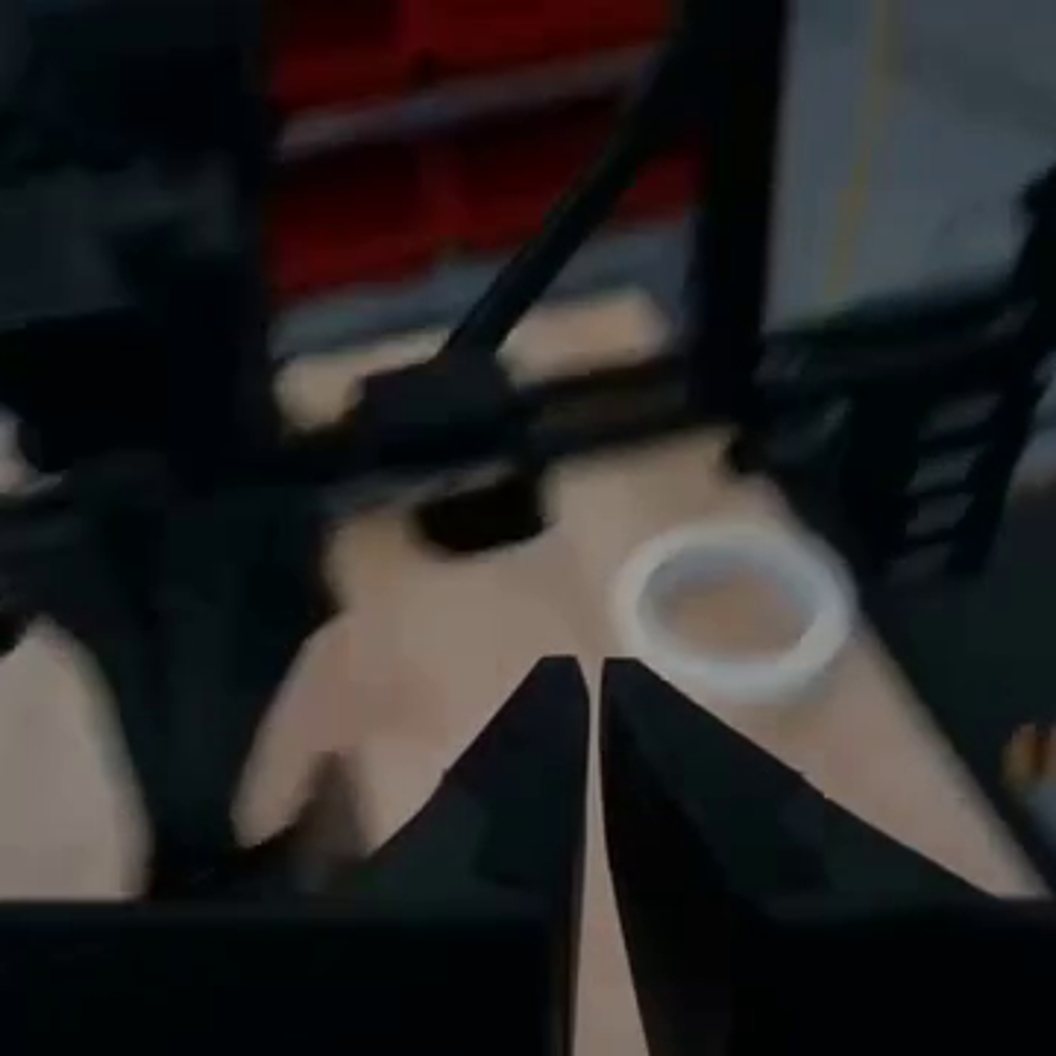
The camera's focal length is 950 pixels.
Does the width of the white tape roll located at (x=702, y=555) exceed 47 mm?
Yep.
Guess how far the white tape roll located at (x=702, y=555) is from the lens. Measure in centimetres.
50.7 cm.
